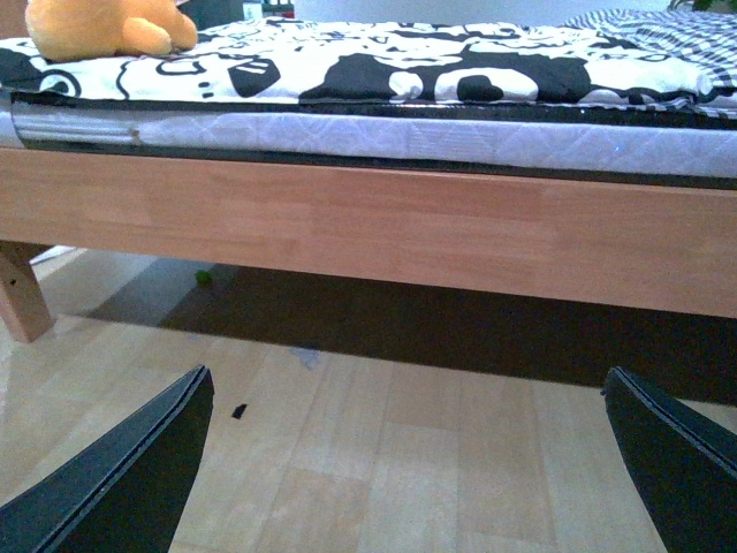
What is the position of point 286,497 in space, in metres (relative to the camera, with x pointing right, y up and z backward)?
(-0.117, -0.307, -0.649)

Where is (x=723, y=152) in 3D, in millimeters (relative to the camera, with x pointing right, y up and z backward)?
(406, 148, -519)

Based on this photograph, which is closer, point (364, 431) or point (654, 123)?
point (654, 123)

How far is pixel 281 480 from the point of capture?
67.4cm

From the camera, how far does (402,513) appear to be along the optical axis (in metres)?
0.628

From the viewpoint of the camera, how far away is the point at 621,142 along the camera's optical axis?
1.756ft

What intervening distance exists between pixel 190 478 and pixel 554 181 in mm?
558

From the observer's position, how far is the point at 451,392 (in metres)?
0.828

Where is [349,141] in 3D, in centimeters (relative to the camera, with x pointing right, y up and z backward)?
(-2.5, 18.4, -60.0)

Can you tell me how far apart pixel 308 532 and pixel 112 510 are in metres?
0.615

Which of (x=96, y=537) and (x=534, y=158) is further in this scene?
(x=534, y=158)

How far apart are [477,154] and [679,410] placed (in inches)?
20.90

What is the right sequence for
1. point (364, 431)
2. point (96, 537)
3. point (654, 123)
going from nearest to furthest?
point (96, 537), point (654, 123), point (364, 431)

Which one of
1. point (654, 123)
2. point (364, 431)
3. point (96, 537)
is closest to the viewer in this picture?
point (96, 537)

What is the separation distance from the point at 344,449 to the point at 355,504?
0.098 metres

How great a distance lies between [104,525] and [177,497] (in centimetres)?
2.0

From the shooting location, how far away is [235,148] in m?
0.644

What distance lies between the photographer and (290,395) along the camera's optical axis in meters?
0.830

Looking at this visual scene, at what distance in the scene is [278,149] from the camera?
630 millimetres

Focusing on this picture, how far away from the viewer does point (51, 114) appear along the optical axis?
0.666 metres

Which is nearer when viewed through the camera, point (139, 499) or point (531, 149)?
point (139, 499)

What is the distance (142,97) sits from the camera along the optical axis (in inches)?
24.88

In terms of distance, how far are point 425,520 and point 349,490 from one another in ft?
0.376
